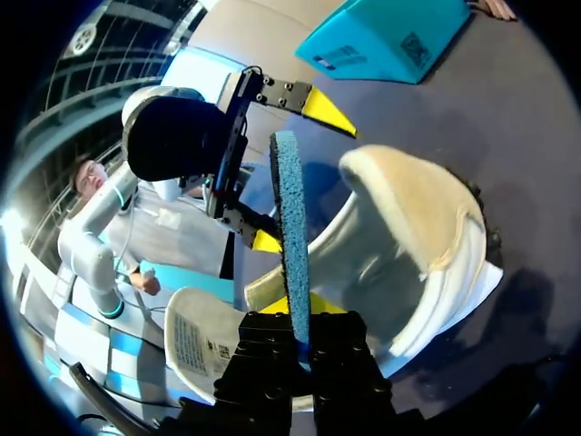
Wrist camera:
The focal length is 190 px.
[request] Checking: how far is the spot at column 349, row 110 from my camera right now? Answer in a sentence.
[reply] The spot at column 349, row 110 lies at roughly 310 millimeters from the camera.
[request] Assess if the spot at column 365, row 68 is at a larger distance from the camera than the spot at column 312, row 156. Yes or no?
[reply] No.
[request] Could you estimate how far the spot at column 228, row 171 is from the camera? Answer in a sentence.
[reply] Seen from the camera, the spot at column 228, row 171 lies at a depth of 156 millimeters.
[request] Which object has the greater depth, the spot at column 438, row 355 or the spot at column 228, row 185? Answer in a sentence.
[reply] Comparing how far the spot at column 438, row 355 and the spot at column 228, row 185 are from the camera, the farther is the spot at column 228, row 185.
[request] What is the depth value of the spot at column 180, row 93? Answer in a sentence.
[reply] Looking through the camera, the spot at column 180, row 93 is about 145 millimeters away.
